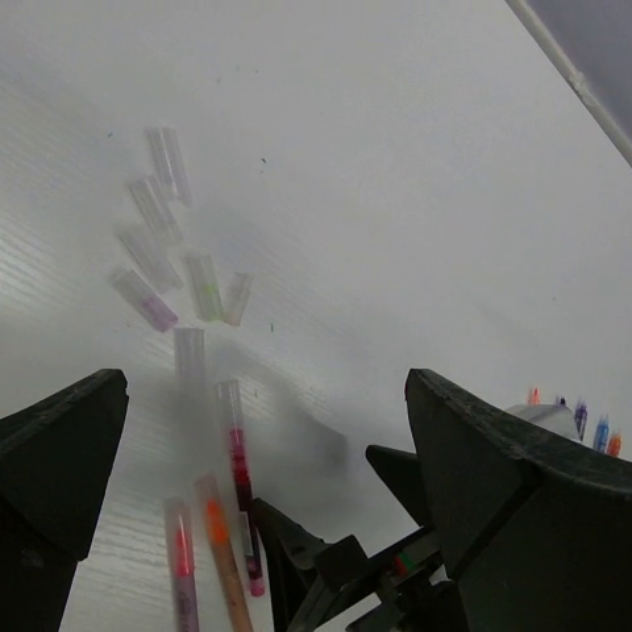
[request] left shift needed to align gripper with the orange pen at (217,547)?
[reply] Yes
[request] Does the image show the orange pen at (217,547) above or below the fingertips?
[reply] Below
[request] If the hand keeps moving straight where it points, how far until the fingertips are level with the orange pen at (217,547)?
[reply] 1.0 centimeters
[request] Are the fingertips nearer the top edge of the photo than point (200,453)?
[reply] Yes
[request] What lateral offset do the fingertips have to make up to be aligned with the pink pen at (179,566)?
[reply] Left: 5.7 centimeters
